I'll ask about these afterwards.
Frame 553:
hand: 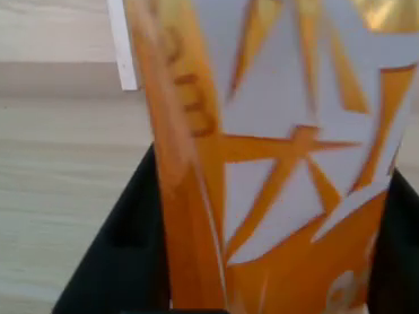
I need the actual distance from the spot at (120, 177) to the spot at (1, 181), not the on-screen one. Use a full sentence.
Measured in 3D, the distance from the spot at (120, 177) to the spot at (1, 181) is 8.5 centimetres.
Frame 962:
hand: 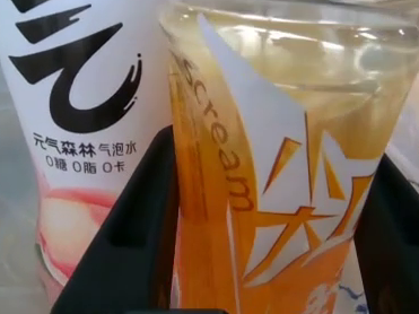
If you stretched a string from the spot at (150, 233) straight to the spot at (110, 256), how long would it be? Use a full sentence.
Taking depth into account, the spot at (150, 233) and the spot at (110, 256) are 1.0 centimetres apart.
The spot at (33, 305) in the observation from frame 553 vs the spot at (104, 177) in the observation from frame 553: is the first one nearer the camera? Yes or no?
yes
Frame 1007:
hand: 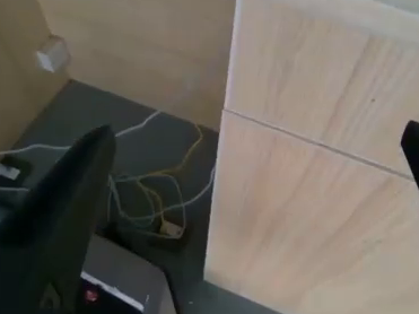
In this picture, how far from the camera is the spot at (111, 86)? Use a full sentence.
The range from the camera to the spot at (111, 86) is 126.9 centimetres.
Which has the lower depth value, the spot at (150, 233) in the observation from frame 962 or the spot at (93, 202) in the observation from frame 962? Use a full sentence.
Between the spot at (93, 202) in the observation from frame 962 and the spot at (150, 233) in the observation from frame 962, the nearer to the camera turns out to be the spot at (150, 233) in the observation from frame 962.
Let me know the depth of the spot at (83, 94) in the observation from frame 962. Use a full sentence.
From where the picture was taken, the spot at (83, 94) in the observation from frame 962 is about 10.1 centimetres away.
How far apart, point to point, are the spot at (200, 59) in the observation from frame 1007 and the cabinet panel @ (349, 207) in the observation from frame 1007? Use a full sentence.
distance from the spot at (200, 59) in the observation from frame 1007 to the cabinet panel @ (349, 207) in the observation from frame 1007 is roughly 64.9 centimetres
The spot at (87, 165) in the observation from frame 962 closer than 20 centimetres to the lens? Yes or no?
yes
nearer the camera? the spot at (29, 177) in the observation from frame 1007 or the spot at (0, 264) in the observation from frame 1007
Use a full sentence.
Of the spot at (0, 264) in the observation from frame 1007 and the spot at (29, 177) in the observation from frame 1007, the one nearer the lens is the spot at (0, 264) in the observation from frame 1007.
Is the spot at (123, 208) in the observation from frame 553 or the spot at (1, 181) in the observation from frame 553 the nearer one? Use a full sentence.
Weighing the spot at (123, 208) in the observation from frame 553 against the spot at (1, 181) in the observation from frame 553 for camera distance, the nearer is the spot at (123, 208) in the observation from frame 553.
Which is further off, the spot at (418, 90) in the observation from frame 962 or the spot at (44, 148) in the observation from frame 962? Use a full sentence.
In terms of distance to the camera, between the spot at (418, 90) in the observation from frame 962 and the spot at (44, 148) in the observation from frame 962 the larger belongs to the spot at (418, 90) in the observation from frame 962.
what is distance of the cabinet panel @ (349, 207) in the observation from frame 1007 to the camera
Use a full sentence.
Seen from the camera, the cabinet panel @ (349, 207) in the observation from frame 1007 lies at a depth of 43.6 centimetres.
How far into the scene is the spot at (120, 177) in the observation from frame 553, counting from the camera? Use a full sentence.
The depth of the spot at (120, 177) in the observation from frame 553 is 25.2 centimetres.
